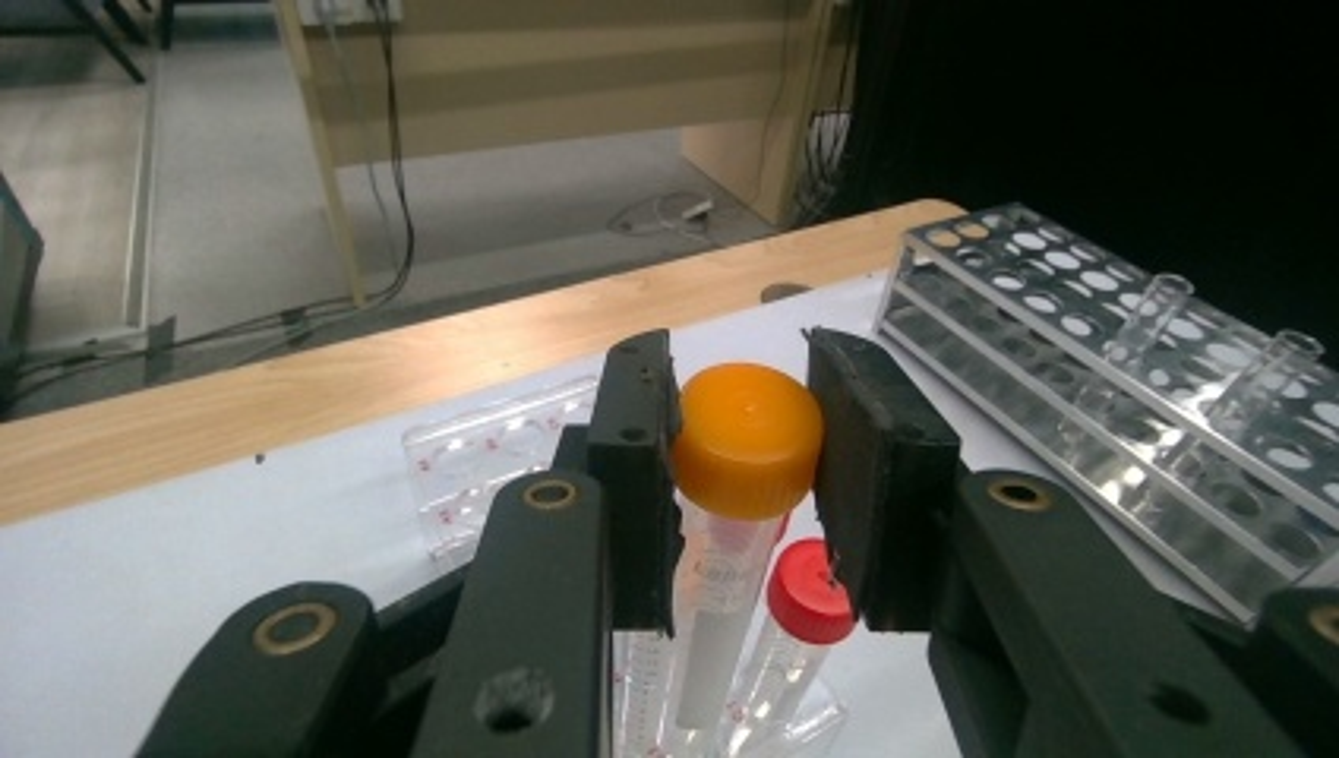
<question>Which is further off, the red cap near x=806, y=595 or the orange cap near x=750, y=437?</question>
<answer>the red cap</answer>
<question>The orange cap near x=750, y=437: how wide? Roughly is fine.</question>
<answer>approximately 0.02 m</answer>
